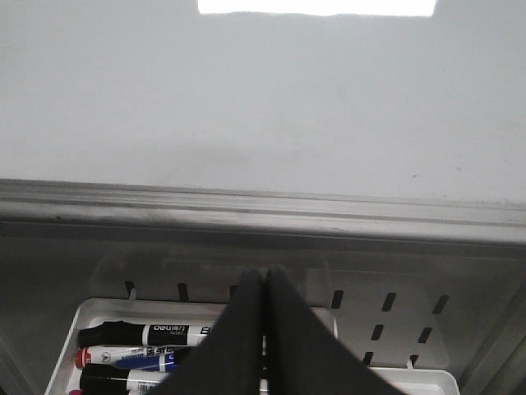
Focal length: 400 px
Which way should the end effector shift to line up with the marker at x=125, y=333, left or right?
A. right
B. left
B.
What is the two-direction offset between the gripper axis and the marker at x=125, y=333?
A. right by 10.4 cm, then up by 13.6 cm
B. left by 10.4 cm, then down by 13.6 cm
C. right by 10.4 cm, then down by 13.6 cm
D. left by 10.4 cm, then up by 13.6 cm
B.
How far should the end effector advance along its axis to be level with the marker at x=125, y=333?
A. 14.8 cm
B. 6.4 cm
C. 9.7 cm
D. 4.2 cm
A.
